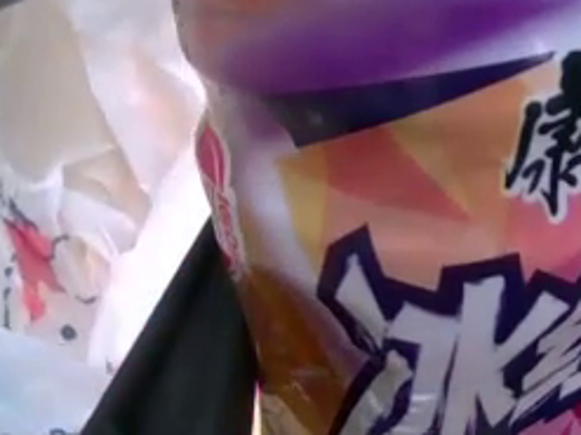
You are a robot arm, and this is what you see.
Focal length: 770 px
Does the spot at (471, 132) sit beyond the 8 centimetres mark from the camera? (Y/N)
N

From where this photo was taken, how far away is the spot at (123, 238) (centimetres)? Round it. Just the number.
40

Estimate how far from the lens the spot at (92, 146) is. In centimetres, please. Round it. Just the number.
41

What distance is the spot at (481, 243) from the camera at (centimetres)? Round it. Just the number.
7

